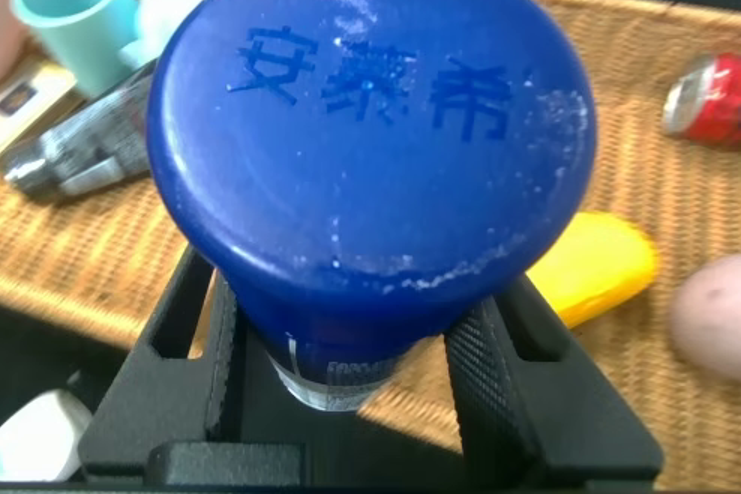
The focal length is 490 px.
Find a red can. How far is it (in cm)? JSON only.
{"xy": [723, 110], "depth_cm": 29.6}
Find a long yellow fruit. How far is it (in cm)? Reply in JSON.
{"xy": [594, 269], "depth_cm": 25.6}
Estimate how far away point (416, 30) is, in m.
0.074
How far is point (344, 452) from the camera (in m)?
0.270
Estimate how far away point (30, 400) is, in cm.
30.8
